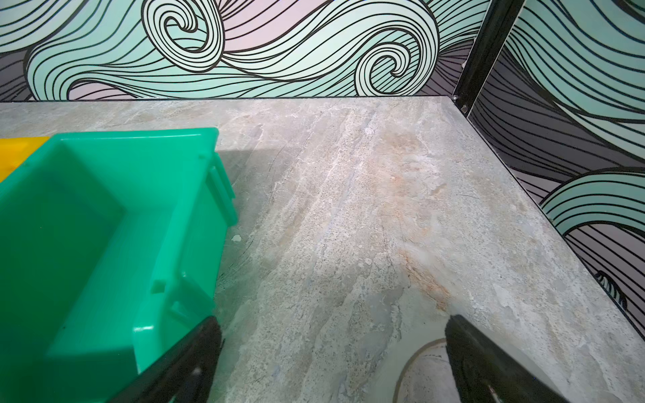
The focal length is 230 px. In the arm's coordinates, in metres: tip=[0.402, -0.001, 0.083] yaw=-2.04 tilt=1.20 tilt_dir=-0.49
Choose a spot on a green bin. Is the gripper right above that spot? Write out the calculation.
Green bin: pixel (117, 213)
Spot straight below the gripper: (324, 362)
Gap right in the picture ≈ -0.191 m
Gap up in the picture ≈ 0.105 m
Picture right, in the arm's axes = (cos(yaw), sin(yaw)) = (cos(-2.04), sin(-2.04)) = (-0.452, -0.892)
Picture up, in the arm's axes = (-sin(yaw), cos(yaw)) = (0.892, -0.452)
Move = gap right × picture right + gap up × picture up = -0.191 × (-0.452, -0.892) + 0.105 × (0.892, -0.452) = (0.180, 0.123) m
Target = tip + move = (0.402, -0.001) + (0.180, 0.123) = (0.582, 0.122) m
Distance to move = √(0.180² + 0.123²) = 0.218 m
Lined up (within 0.02 m)? 0.218 ≥ 0.02, so no
